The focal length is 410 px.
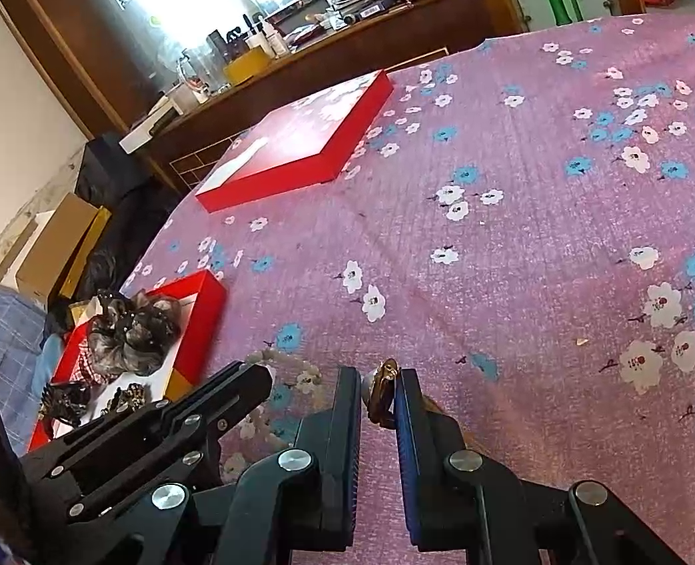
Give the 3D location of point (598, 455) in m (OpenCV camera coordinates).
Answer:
(0.107, 0.076, 0.141)

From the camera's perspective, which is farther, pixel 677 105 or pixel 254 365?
pixel 677 105

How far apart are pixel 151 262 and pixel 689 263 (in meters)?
0.618

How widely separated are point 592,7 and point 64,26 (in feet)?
5.243

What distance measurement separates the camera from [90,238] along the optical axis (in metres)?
1.098

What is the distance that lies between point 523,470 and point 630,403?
0.190 feet

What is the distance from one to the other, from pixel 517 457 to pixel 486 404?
3.3 centimetres

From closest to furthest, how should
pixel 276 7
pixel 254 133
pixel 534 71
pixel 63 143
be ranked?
pixel 534 71 → pixel 254 133 → pixel 276 7 → pixel 63 143

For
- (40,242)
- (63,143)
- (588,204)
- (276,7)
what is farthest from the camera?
(63,143)

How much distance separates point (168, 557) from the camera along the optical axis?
5.2 cm

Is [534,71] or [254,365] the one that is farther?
[534,71]

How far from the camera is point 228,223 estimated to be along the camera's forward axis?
504mm

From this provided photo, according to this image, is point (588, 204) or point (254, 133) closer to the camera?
point (588, 204)

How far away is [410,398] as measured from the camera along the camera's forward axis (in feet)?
0.337

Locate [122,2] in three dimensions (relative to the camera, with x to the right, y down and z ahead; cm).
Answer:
(-81.2, -96.9, 102.4)

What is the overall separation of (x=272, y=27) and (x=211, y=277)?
0.689 m

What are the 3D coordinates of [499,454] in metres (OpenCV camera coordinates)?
(0.069, 0.080, 0.168)

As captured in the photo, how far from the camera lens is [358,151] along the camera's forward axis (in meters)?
0.463

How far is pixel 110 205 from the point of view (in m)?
1.246

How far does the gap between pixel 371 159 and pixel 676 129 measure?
31.0cm

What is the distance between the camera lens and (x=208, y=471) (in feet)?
0.407

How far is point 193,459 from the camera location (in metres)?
0.124

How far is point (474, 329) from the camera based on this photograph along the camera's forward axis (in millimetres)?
224
